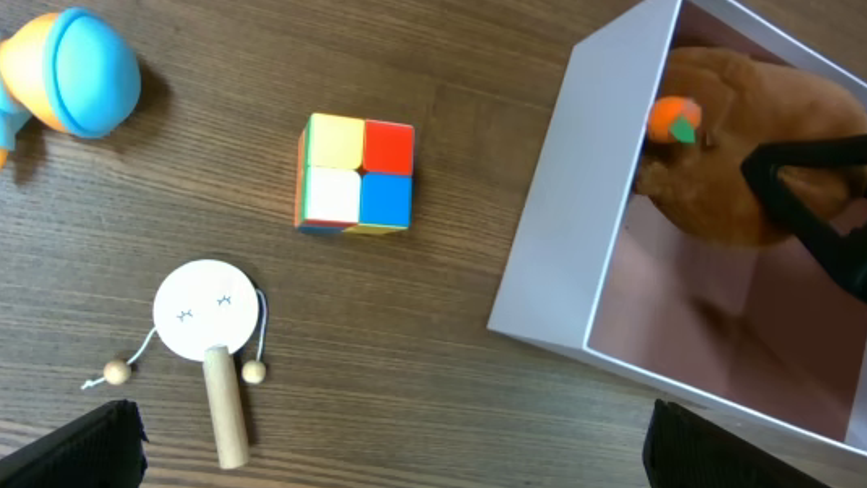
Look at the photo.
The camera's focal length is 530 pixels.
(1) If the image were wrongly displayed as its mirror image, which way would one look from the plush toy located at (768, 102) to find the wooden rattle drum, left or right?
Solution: right
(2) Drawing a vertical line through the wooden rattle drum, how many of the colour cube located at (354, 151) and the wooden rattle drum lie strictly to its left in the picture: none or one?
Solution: none
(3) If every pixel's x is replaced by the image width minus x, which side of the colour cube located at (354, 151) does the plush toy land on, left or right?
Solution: left
